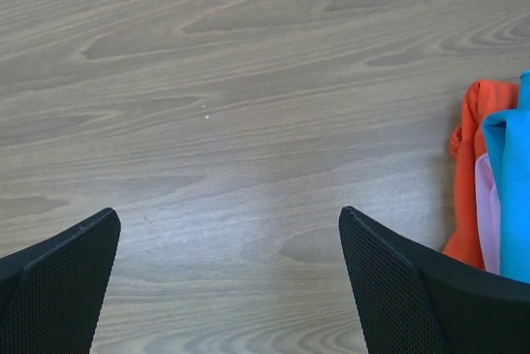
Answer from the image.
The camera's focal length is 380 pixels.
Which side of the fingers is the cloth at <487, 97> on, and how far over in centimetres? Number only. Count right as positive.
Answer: 16.8
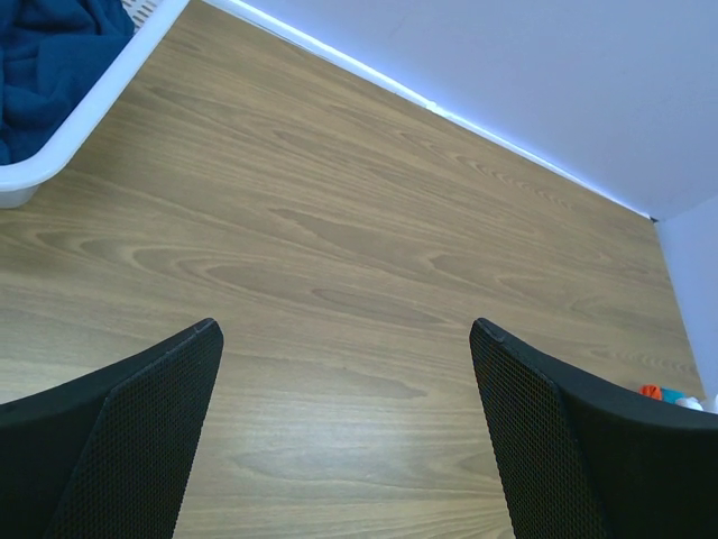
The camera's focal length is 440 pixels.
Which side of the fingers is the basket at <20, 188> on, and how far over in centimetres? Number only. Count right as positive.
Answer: -17.2
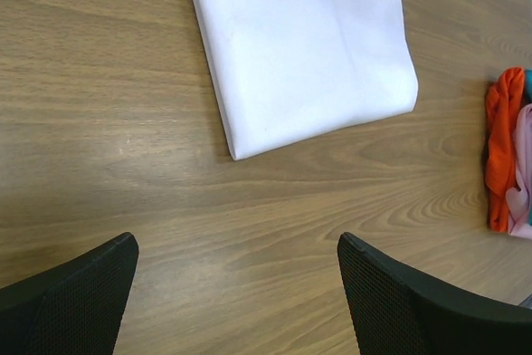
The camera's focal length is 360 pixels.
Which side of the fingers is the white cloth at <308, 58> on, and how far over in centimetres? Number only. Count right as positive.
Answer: 4.7
